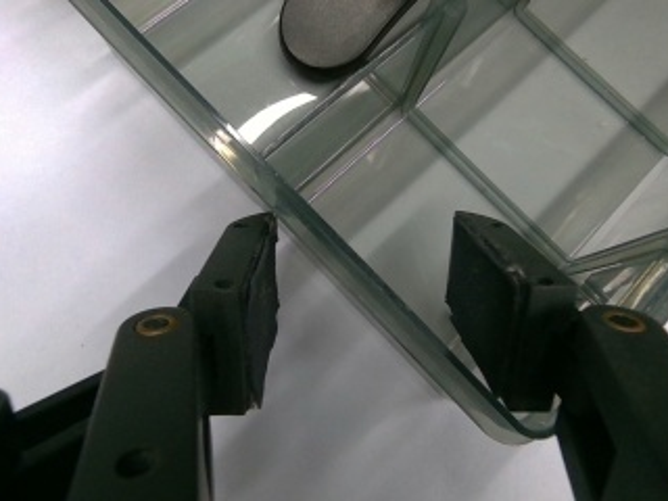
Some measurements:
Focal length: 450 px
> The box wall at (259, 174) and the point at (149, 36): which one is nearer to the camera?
the box wall at (259, 174)
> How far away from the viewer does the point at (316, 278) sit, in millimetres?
114 mm
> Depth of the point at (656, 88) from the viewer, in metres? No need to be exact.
0.13 m
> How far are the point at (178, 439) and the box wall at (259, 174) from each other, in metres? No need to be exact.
0.05 m
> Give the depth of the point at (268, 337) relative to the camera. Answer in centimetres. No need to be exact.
9 cm
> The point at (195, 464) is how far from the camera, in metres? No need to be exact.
0.04 m
